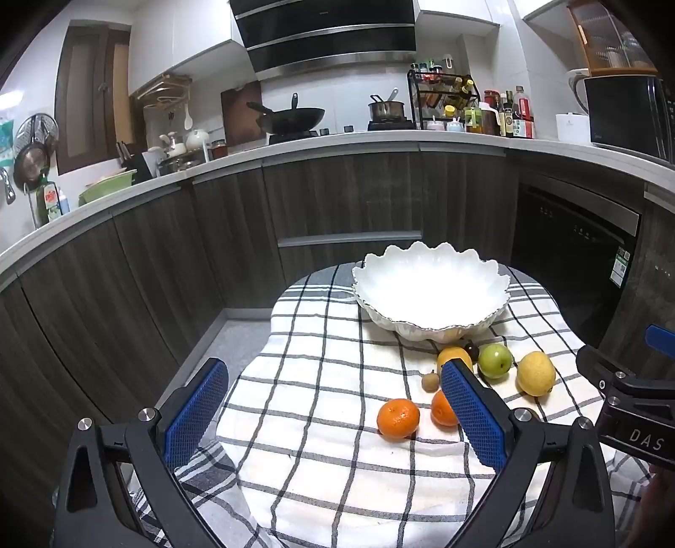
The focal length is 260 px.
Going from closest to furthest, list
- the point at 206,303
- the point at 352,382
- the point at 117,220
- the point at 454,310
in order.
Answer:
the point at 352,382, the point at 454,310, the point at 117,220, the point at 206,303

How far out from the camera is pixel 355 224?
977 mm

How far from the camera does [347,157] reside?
0.847 metres

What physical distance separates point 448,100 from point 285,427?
1464 mm

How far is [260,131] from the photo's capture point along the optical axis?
4.218ft

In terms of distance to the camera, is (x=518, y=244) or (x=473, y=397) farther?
(x=518, y=244)

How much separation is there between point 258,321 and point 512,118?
1543mm

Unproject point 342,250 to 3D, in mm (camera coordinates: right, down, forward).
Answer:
(32, -146, 1033)

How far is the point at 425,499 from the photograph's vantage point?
0.174 meters

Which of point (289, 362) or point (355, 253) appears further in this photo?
point (355, 253)

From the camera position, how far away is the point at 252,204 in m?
0.977

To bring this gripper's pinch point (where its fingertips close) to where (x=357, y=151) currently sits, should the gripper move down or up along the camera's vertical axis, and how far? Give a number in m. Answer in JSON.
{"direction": "up", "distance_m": 0.517}

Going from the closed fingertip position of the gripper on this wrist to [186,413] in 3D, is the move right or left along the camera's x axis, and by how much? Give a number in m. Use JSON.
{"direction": "left", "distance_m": 0.048}

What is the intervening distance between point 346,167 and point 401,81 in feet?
2.637

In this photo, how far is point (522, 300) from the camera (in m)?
0.423

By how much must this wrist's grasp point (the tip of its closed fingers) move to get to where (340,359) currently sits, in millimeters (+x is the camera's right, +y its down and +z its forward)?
(9, 73, 243)

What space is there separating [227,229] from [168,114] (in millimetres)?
1088

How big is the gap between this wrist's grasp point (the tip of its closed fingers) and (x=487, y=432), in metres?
0.085

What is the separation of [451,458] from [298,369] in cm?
24.0

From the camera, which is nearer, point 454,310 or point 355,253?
point 454,310

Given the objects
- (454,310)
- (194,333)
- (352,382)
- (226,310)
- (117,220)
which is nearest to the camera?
(352,382)

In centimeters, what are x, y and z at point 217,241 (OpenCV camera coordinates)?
(-52.9, -20.4, 108.1)

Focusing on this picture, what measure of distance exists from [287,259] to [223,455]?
0.910 metres

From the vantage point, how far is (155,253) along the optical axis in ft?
2.615

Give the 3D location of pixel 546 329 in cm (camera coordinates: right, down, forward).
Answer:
(37.6, 7.6, 34.0)

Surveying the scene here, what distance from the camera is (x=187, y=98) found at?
1.102m

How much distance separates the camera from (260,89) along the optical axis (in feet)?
3.772
